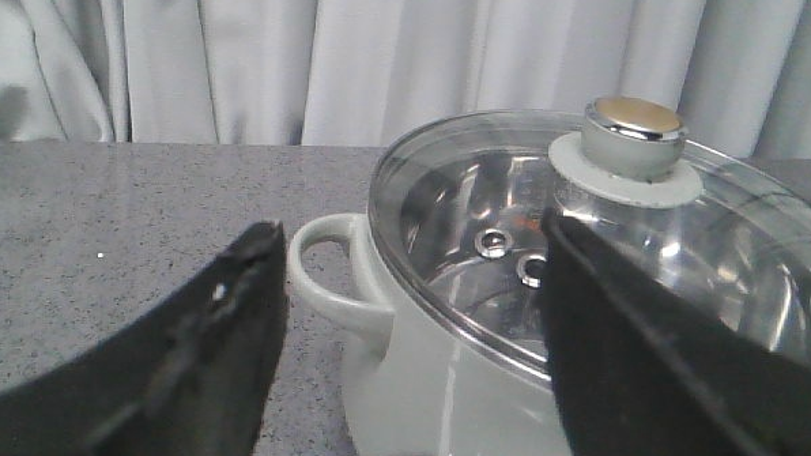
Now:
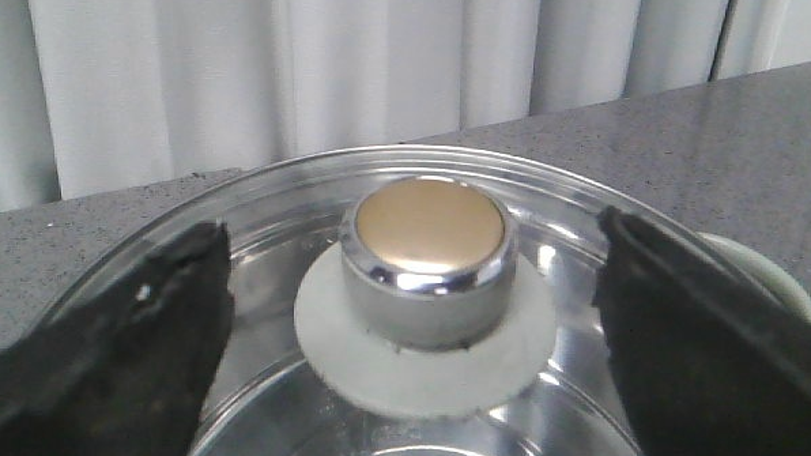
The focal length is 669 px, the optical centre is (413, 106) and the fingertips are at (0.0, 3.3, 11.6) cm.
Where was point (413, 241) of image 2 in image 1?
[630, 117]
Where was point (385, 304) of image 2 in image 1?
[612, 143]
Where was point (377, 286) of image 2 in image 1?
[610, 132]
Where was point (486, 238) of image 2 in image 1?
[669, 123]
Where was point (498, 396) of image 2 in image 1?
[668, 202]
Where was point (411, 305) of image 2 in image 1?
[627, 143]
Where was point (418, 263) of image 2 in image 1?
[632, 125]
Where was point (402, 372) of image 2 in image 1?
[614, 183]
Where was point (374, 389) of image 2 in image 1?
[600, 186]
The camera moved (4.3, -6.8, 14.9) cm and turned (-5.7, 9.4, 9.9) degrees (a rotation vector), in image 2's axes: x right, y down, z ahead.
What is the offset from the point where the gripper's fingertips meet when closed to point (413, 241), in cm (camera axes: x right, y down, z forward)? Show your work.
Match in image 1: (630, 117)
Lens distortion: small
Corrected for the turn = (630, 117) rotated by (5.7, -9.4, -9.9) degrees = (508, 24)
Shift in y = 24 − 241 = -217 px
Pixels from centre = 24 − 106 = -82 px
Depth = (focal length × move down − pixels from centre × move ahead) ÷ shift = (669 × (-6.8) − (-82) × 14.9) ÷ (-217) = (-4549.2 − (-1221.8)) ÷ (-217) = -3327.4 ÷ (-217) = 15.3 cm
Right of the camera = (x − centre x) × depth ÷ focal length = (413 − 413) × 15.3 ÷ 669 = 0.0 cm
Down from the camera = (y − centre y) × depth ÷ focal length = (241 − 106) × 15.3 ÷ 669 = 3.1 cm
From the fingertips = (right, down, depth) − fingertips = (0.0, 3.1, 15.3) − (0.0, 3.3, 11.6) = (0.0, -0.2, 3.7) cm
Between the fingers? no
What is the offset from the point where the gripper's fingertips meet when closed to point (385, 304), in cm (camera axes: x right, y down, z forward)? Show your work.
Match in image 1: (612, 143)
Lens distortion: small
Corrected for the turn = (612, 143) rotated by (5.7, -9.4, -9.9) degrees = (495, 52)
Shift in y = 52 − 304 = -252 px
Pixels from centre = 52 − 106 = -54 px
Depth = (focal length × move down − pixels from centre × move ahead) ÷ shift = (669 × (-6.8) − (-54) × 14.9) ÷ (-252) = (-4549.2 − (-804.6)) ÷ (-252) = -3744.6 ÷ (-252) = 14.9 cm
Right of the camera = (x − centre x) × depth ÷ focal length = (385 − 413) × 14.9 ÷ 669 = -0.6 cm
Down from the camera = (y − centre y) × depth ÷ focal length = (304 − 106) × 14.9 ÷ 669 = 4.4 cm
From the fingertips = (right, down, depth) − fingertips = (-0.6, 4.4, 14.9) − (0.0, 3.3, 11.6) = (-0.6, 1.1, 3.3) cm
Between the fingers? no
